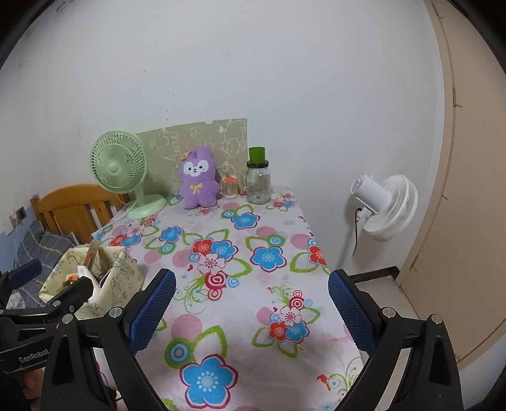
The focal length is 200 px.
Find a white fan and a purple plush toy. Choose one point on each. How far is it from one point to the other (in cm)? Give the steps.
White fan: pixel (391, 203), depth ≈ 58.6 cm
Purple plush toy: pixel (197, 168), depth ≈ 63.9 cm
Gap across the image ≈ 71.0 cm
Depth gap = 63.9 - 58.6 = 5.3 cm
Total distance = √(gap across the image² + depth gap²) = √(71.0² + 5.3²) = 71.2 cm
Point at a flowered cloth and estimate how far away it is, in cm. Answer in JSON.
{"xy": [252, 333], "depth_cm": 27.5}
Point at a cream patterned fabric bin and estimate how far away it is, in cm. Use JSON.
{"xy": [123, 281], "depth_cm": 28.9}
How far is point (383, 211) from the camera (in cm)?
61.9
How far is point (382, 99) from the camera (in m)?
0.58
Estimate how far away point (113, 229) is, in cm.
55.7
